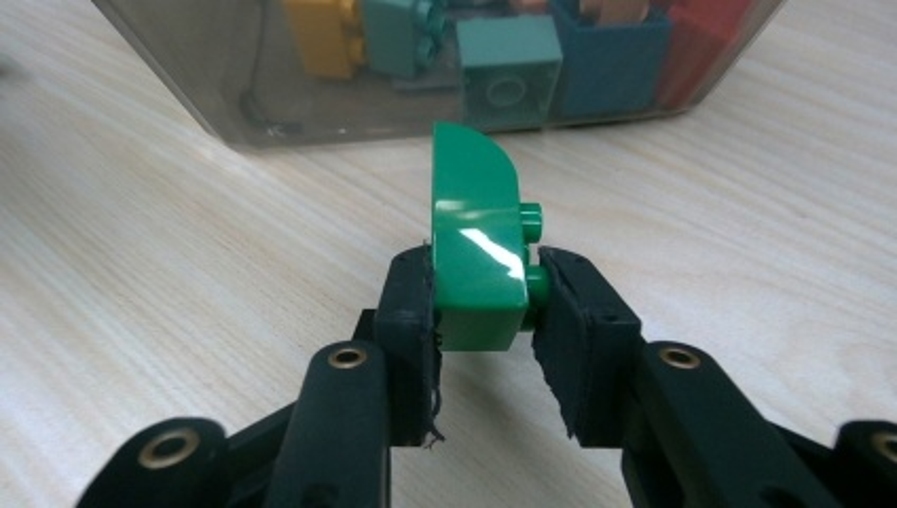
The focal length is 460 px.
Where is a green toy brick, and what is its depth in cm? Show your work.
Location: (513, 58)
Endpoints: (465, 76), (560, 69)
Apparent size = √((560 - 465)² + (76 - 69)²) = 95 px
Physical size ≈ 3.1 cm
Depth = focal length × physical size / apparent size = 460 × 3.1 / 95 = 15.0 cm
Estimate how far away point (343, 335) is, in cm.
13.7
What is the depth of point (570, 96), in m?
0.158
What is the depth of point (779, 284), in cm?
14.3
